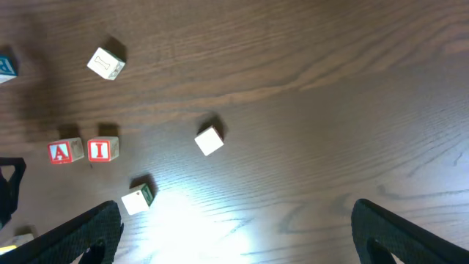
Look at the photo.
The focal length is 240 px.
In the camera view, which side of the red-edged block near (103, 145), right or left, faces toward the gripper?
Right.
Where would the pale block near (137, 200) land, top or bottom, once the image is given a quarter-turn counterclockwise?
Bottom.
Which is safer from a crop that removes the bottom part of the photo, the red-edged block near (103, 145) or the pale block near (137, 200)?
The red-edged block.
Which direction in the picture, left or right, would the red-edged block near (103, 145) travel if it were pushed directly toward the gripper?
Right.
